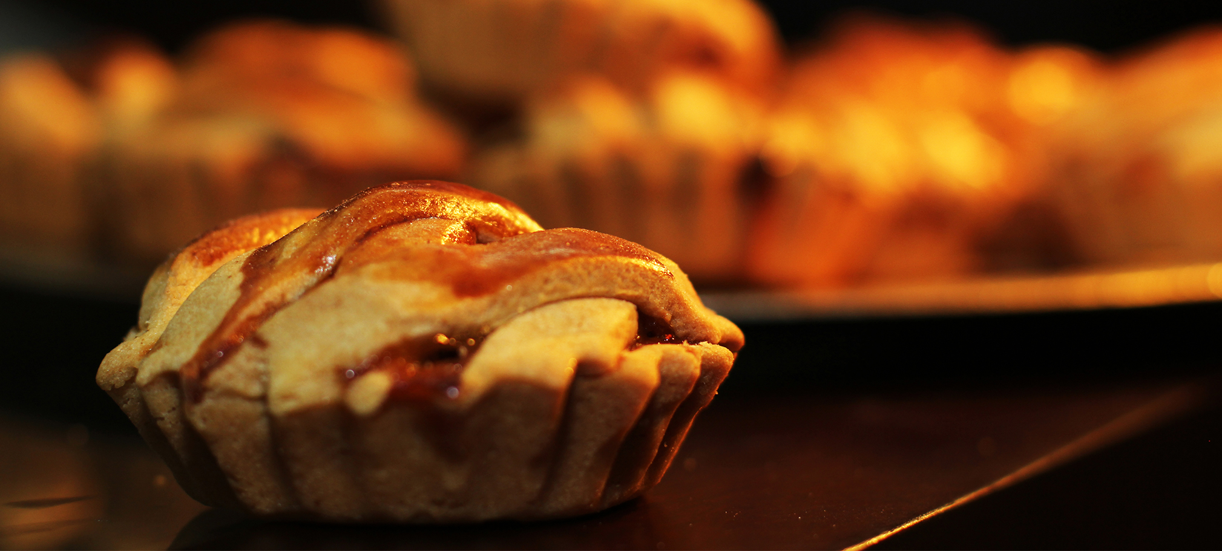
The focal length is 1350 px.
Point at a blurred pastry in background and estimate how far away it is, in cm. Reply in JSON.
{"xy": [259, 127], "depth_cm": 28.5}
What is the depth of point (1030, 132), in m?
0.40
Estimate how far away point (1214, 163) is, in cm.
31.1
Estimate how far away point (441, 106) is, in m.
0.31
